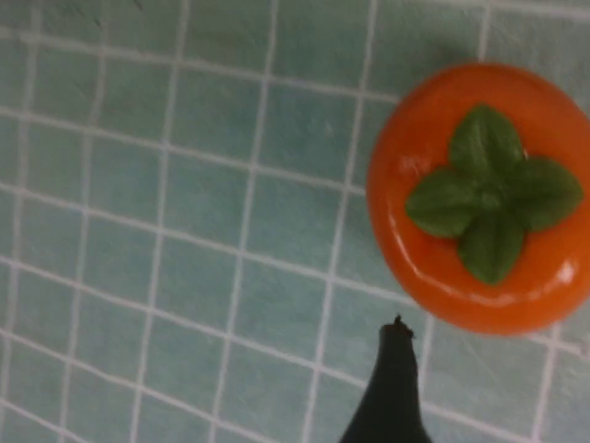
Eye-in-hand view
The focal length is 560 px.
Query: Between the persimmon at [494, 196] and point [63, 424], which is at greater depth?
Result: point [63, 424]
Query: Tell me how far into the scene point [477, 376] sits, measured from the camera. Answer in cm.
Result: 23.5 centimeters
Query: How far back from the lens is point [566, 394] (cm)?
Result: 22.0 centimeters
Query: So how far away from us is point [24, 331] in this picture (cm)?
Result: 34.8 centimeters
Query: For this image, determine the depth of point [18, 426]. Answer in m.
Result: 0.352 meters
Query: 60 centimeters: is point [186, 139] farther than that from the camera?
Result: no
